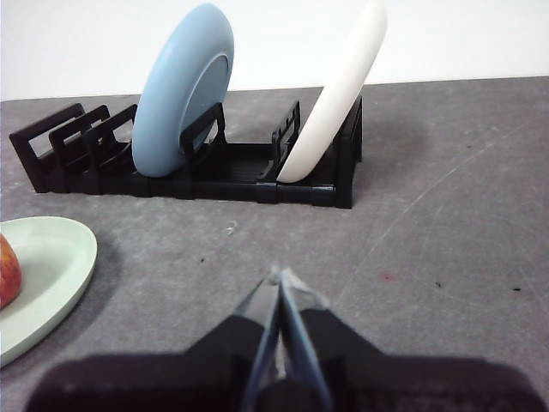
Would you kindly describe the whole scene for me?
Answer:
A black rack stands on a grey tabletop, holding a light blue plate and a whitish plate upright. At the left edge, a pale green plate with a reddish apple on it is partly in view. The gripper's fingers are visible at the bottom of the photo.
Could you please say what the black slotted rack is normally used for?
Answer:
It is normally used for holding dishes upright while they dry or are stored.
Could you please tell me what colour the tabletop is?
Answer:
The tabletop is grey.
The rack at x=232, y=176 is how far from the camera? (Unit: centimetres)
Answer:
46.4 cm
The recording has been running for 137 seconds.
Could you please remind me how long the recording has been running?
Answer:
137 seconds.
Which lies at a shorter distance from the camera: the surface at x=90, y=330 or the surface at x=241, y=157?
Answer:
The surface at x=90, y=330
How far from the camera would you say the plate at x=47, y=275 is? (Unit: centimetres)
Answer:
35.0 cm
